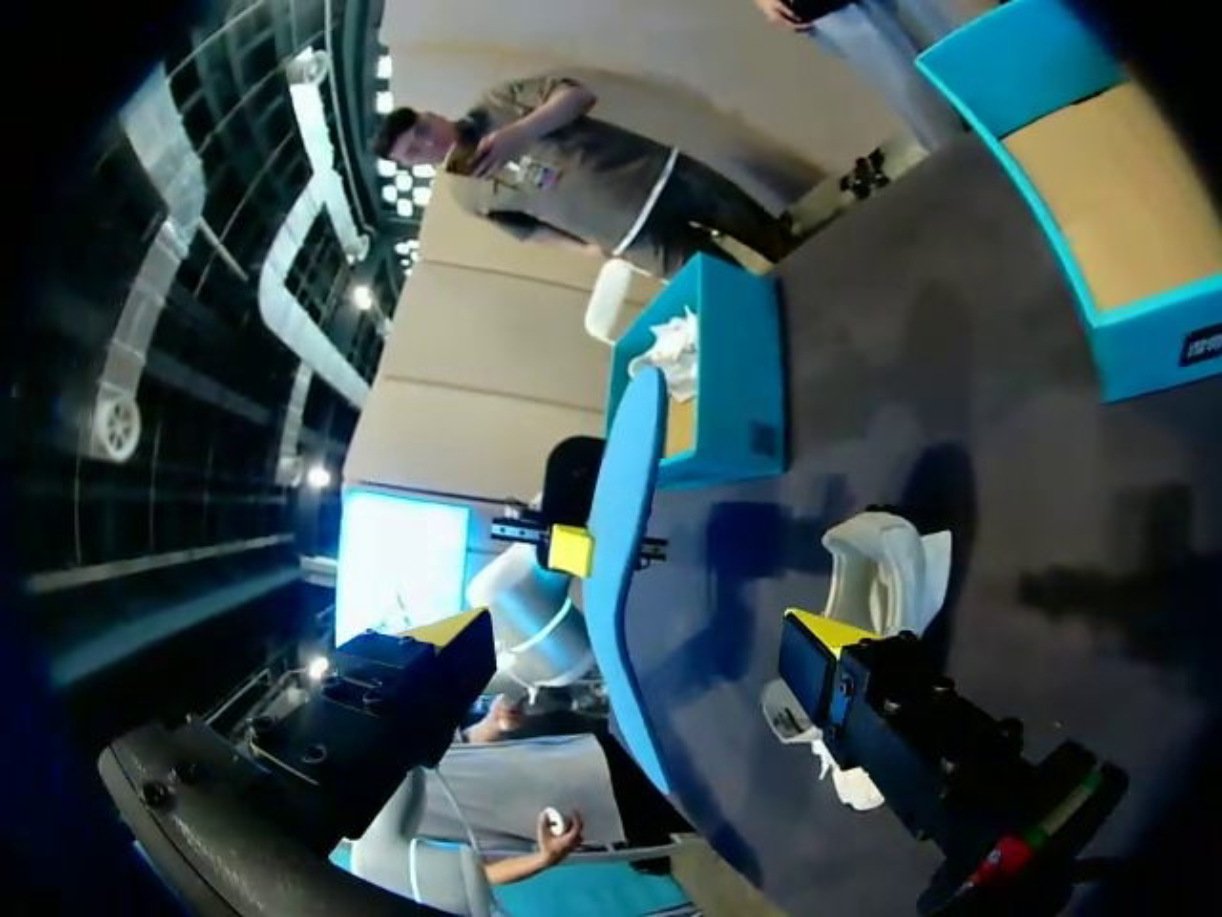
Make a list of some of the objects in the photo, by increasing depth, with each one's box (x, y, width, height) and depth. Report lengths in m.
blue box: [607, 254, 178, 233], 0.492 m
white crumpled paper: [628, 308, 71, 95], 0.632 m
bright display screen: [336, 487, 134, 159], 1.603 m

